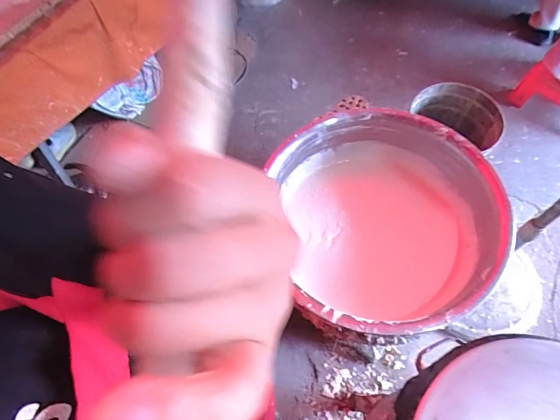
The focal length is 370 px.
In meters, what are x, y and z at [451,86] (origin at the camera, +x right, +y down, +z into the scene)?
(0.644, -0.463, 1.379)

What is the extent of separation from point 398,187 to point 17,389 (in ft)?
2.943

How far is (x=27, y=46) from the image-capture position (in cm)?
93.4

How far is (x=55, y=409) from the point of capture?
8.57 inches

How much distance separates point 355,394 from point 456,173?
82.7cm

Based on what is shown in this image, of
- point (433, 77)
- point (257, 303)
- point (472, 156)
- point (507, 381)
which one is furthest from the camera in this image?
point (433, 77)

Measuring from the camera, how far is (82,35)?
1.025m

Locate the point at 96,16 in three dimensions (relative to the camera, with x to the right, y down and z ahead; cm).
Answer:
(-51.9, -54.6, 103.8)

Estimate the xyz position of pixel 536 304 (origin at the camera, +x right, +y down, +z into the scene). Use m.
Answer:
(0.932, 0.343, 1.334)

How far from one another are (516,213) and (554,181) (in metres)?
0.303

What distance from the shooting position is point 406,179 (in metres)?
0.952

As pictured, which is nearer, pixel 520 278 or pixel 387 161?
pixel 387 161

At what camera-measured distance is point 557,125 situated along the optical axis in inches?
74.16

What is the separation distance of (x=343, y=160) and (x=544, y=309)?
1.056 meters

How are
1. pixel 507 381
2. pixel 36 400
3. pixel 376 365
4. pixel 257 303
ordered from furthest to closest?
pixel 376 365 → pixel 507 381 → pixel 36 400 → pixel 257 303

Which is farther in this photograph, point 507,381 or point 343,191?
point 343,191

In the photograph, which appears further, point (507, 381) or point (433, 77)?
point (433, 77)

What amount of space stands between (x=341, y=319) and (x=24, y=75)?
1001 millimetres

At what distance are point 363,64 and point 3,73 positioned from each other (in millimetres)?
1876

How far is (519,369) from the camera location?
0.497 meters

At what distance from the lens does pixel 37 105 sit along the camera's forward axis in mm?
1015

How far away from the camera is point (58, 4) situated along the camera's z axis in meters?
0.957

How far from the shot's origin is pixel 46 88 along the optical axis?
100.6 cm
